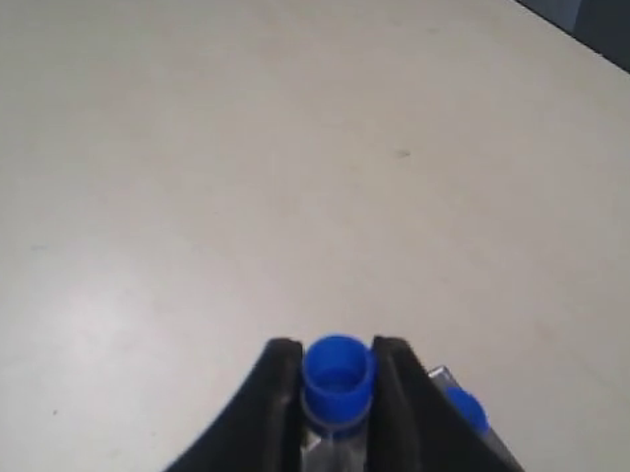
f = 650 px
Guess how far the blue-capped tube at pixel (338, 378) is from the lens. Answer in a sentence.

The camera is separated from the blue-capped tube at pixel (338, 378) by 10.8 cm.

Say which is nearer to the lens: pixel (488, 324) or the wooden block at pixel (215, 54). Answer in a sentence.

I can't spot any wooden block.

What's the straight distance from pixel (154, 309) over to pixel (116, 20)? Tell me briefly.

Straight-line distance, pixel (154, 309) to pixel (116, 20): 29.9 cm.

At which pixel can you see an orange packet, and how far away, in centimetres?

This image doesn't seem to have an orange packet in it.

